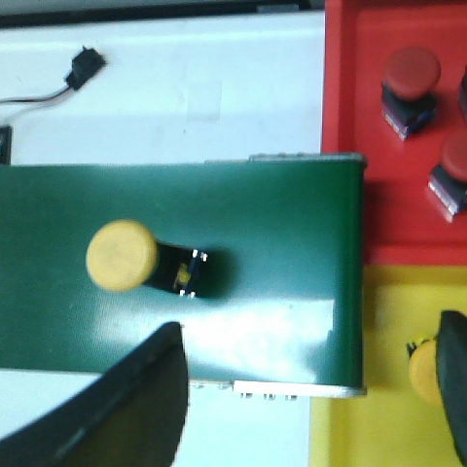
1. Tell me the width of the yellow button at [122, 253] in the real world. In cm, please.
Around 3.7 cm, I'd say.
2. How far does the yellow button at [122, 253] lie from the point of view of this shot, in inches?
Depth: 10.0 in.
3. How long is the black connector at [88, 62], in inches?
Probably 1.5 in.
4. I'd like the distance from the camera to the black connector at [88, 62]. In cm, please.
Approximately 44.2 cm.
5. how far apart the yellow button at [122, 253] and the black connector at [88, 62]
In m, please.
Straight line: 0.267 m.
